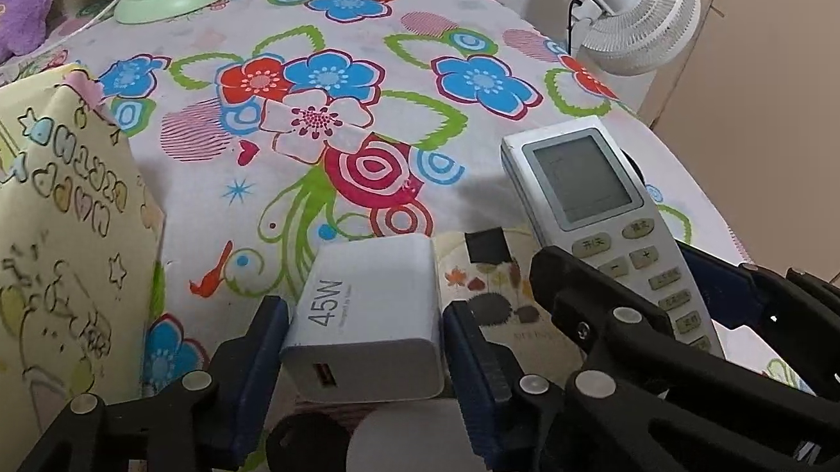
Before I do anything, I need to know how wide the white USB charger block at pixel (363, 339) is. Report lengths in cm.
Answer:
4.4
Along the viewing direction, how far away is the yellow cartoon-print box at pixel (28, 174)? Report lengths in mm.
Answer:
80
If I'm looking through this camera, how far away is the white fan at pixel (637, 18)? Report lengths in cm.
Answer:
49.2
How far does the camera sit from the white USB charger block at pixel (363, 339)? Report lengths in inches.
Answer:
4.1
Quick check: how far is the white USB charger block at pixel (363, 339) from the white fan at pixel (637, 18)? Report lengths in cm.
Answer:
70.3
